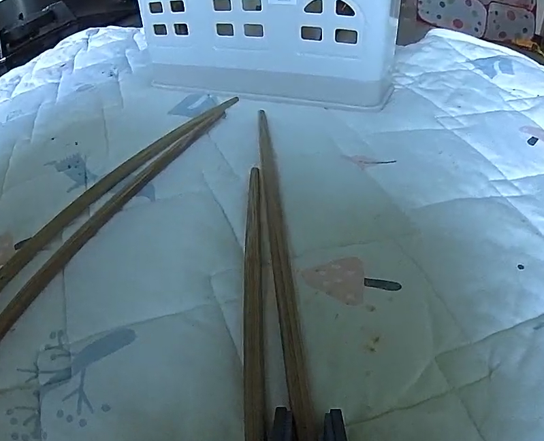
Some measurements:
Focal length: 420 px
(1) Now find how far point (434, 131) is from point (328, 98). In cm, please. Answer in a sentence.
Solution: My estimate is 7.3 cm.
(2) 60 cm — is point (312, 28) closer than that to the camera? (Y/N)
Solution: Y.
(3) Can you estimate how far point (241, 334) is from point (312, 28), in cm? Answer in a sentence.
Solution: It comes to 20.0 cm.
